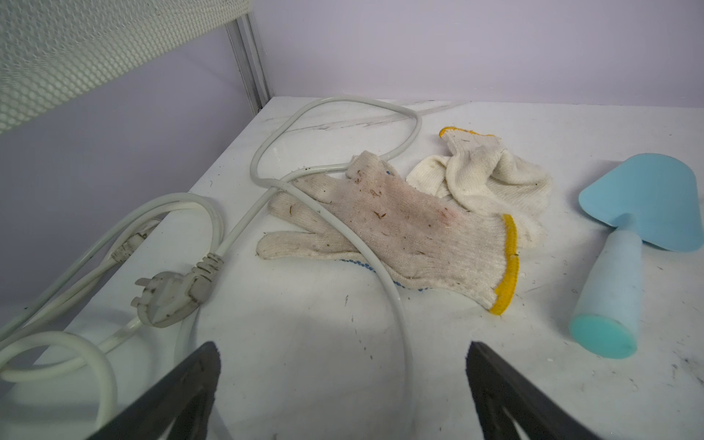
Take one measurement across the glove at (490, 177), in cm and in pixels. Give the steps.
Real span ≈ 5.9 cm
Endpoints: (472, 211), (507, 149)
Span in the image = √((507 - 472)² + (211 - 149)²) = 71 px
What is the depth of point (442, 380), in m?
0.144
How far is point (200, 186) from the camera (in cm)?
28.4
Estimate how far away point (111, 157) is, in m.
0.239
